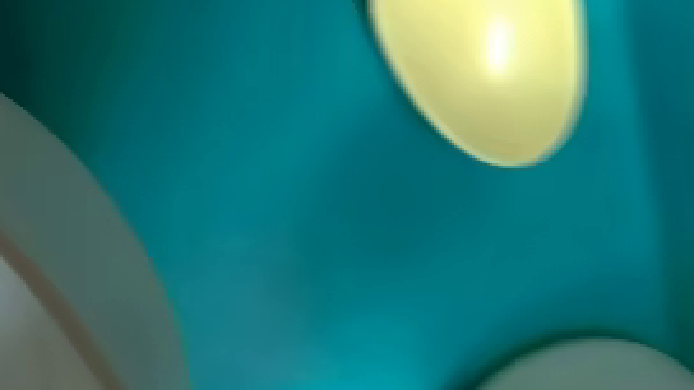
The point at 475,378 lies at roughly 19.1 cm from the camera.
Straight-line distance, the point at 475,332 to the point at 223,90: 7.8 cm.
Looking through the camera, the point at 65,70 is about 13.9 cm away.
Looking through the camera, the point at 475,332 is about 18.5 cm away.
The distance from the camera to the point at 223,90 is 14.7 cm.
